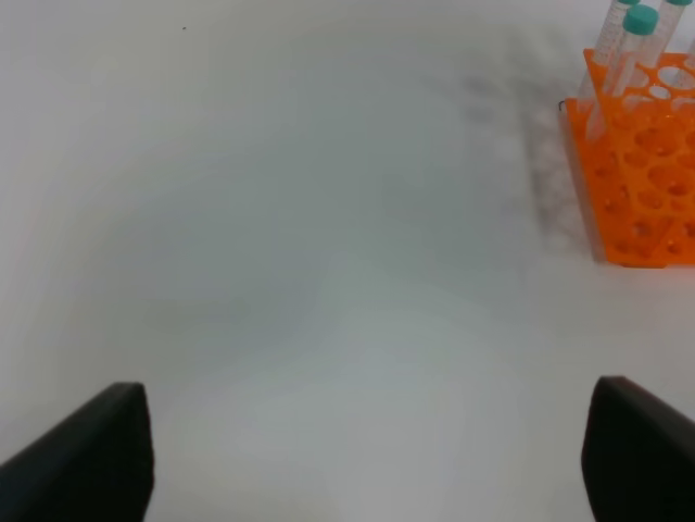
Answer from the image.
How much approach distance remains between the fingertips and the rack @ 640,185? 340 mm.
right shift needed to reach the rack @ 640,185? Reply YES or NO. YES.
